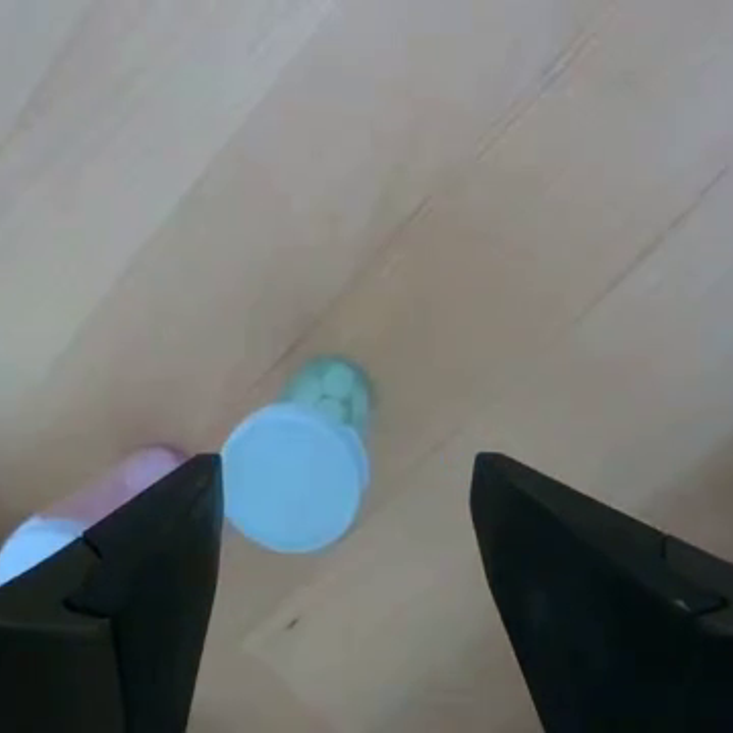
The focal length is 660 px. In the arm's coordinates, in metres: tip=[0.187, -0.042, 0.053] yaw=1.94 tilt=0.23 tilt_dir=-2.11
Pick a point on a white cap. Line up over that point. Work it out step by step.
White cap: pixel (298, 471)
Going straight down, the gripper lands at: (345, 476)
Error right in the image ≈ -0.008 m
Error up in the image ≈ 0.001 m
Image right, in the arm's axes = (cos(yaw), sin(yaw)) = (cos(1.94), sin(1.94)) = (-0.361, 0.933)
Image up, in the arm's axes = (-sin(yaw), cos(yaw)) = (-0.933, -0.361)
Move = error right × image right + error up × image up = -0.008 × (-0.361, 0.933) + 0.001 × (-0.933, -0.361) = (0.002, -0.008) m
Target = tip + move = (0.187, -0.042) + (0.002, -0.008) = (0.189, -0.050) m
Length of the move = √(0.002² + (-0.008)²) = 0.008 m
Lined up already (within 0.02 m)? 0.008 < 0.02, so yes
